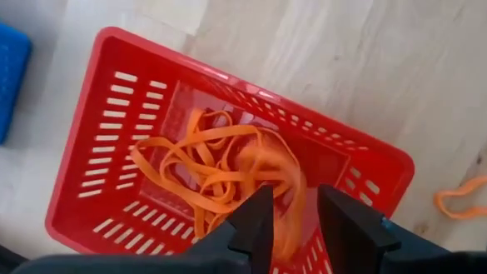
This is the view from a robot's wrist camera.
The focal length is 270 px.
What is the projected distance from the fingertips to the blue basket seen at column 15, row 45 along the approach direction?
9.4 centimeters
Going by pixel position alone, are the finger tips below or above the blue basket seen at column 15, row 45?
below
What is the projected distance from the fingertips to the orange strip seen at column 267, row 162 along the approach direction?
5.5 centimeters
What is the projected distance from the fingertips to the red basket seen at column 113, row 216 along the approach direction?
4.4 centimeters
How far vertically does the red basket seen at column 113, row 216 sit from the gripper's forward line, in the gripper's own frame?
down: 3.8 centimeters
